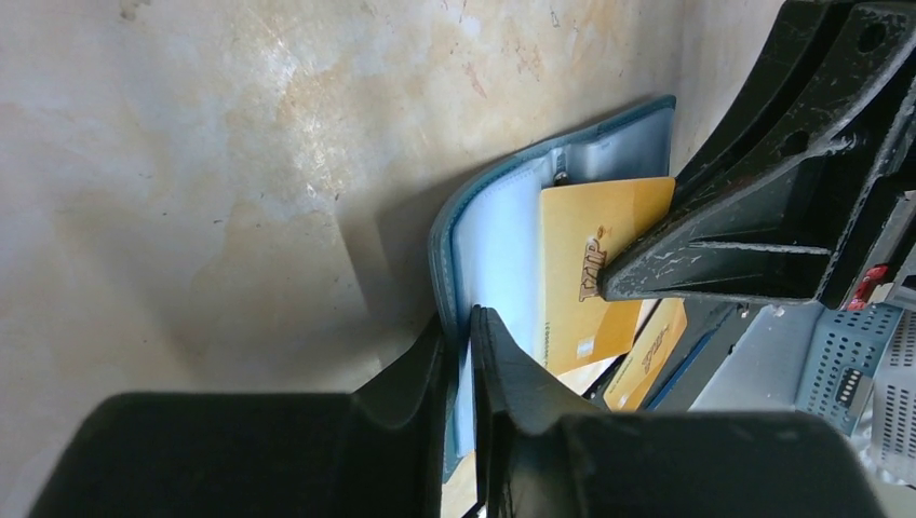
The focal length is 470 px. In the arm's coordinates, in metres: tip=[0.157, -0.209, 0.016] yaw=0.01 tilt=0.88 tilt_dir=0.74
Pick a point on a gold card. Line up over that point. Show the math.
Gold card: pixel (596, 215)
Where the gripper would land: (451, 312)
Offset right in the picture ≈ 0.053 m
Offset up in the picture ≈ 0.026 m
Picture right, in the arm's axes = (cos(yaw), sin(yaw)) = (cos(0.01), sin(0.01)) = (1.000, 0.010)
Picture up, in the arm's axes = (-sin(yaw), cos(yaw)) = (-0.010, 1.000)
Move = offset right · picture right + offset up · picture up = 0.053 · (1.000, 0.010) + 0.026 · (-0.010, 1.000) = (0.053, 0.027) m
Goal = tip + move = (0.157, -0.209) + (0.053, 0.027) = (0.210, -0.182) m
Length of the move = √(0.053² + 0.027²) = 0.059 m
Lined up to begin with (within 0.02 m)? 0.059 ≥ 0.02, so no
